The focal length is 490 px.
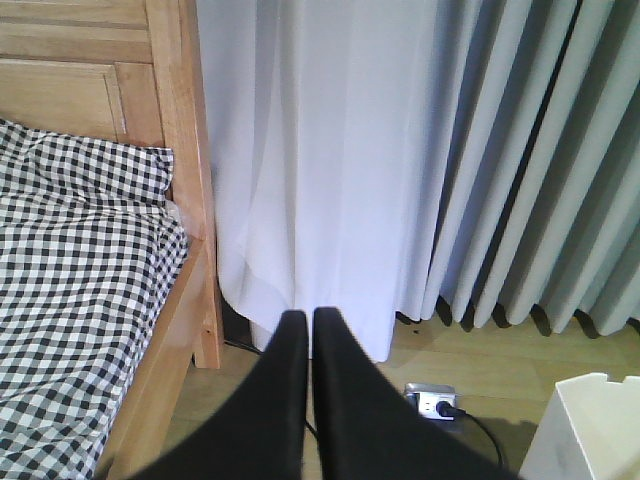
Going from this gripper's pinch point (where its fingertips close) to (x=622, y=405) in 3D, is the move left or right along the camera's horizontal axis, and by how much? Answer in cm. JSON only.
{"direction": "right", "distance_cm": 44.0}

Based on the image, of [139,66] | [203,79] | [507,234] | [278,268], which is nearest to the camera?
[139,66]

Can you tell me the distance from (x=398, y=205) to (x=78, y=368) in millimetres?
653

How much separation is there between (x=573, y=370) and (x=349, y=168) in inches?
32.86

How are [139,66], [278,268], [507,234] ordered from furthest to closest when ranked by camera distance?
[507,234]
[278,268]
[139,66]

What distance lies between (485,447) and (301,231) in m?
0.634

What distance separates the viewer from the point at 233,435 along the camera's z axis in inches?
2.69

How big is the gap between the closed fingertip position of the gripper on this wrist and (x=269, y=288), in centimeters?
97.4

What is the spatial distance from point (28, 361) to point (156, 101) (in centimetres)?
45.8

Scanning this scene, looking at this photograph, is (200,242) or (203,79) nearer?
(203,79)

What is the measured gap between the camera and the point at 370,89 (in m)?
0.913

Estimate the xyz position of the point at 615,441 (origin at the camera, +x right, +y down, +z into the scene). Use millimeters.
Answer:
(451, 329, 734)

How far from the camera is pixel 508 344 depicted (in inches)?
53.24

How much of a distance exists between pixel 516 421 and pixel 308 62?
3.069 feet

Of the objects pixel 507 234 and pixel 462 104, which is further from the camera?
pixel 507 234

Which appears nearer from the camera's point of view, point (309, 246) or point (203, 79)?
point (203, 79)

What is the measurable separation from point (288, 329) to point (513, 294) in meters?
1.350

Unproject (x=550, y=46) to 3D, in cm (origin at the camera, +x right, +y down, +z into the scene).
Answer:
(45.1, -32.3, 93.6)

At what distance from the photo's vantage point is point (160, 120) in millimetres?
871

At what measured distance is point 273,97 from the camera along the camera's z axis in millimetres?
942

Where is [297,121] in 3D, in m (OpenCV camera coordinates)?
(-0.021, -0.175, 0.892)

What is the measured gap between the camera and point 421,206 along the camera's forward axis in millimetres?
1150

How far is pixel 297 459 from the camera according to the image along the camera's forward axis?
6.3cm

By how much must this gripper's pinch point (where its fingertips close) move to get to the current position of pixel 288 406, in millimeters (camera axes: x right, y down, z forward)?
(-3, -1, -44)

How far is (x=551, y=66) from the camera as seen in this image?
37.56 inches

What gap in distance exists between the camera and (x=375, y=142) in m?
0.958

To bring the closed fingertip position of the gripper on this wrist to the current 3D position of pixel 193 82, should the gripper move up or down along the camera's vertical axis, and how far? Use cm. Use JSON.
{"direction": "up", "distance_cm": 25.7}
